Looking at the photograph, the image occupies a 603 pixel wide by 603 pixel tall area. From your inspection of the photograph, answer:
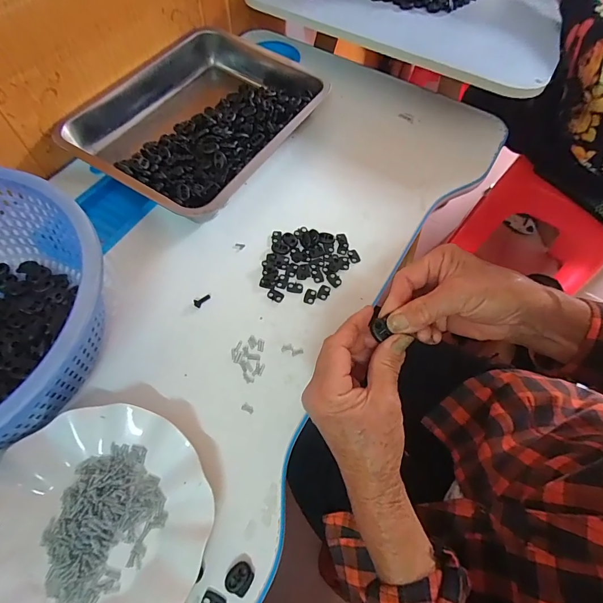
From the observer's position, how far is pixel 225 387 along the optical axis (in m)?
0.360

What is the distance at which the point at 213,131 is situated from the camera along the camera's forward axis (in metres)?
0.484

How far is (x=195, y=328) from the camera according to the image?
388 mm

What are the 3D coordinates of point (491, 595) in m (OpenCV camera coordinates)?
(0.162, 0.252, 0.317)

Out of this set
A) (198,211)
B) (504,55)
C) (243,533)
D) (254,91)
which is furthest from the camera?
(504,55)

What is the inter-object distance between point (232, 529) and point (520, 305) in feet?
0.956

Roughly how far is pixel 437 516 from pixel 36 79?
63.5 centimetres

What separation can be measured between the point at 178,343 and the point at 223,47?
0.478 meters

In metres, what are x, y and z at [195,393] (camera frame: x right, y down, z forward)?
(-0.102, 0.089, 0.356)

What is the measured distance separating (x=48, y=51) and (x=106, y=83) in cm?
8.2

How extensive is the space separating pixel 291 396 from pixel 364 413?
0.109 meters

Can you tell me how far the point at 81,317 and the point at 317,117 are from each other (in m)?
0.453

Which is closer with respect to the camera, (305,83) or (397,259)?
(397,259)

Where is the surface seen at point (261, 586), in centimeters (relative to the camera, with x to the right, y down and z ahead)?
(-3.1, 22.2, 28.9)

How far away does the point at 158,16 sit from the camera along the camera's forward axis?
50.1 centimetres

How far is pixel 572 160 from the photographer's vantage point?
0.690m

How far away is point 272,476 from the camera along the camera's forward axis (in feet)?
1.069

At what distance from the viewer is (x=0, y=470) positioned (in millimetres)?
308

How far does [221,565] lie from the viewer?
0.295 metres

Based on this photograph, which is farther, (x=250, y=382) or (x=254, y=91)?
(x=254, y=91)

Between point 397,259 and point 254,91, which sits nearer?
point 397,259

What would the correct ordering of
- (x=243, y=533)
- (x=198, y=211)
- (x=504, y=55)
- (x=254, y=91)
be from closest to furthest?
(x=243, y=533) → (x=198, y=211) → (x=254, y=91) → (x=504, y=55)

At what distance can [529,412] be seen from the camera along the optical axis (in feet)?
1.376
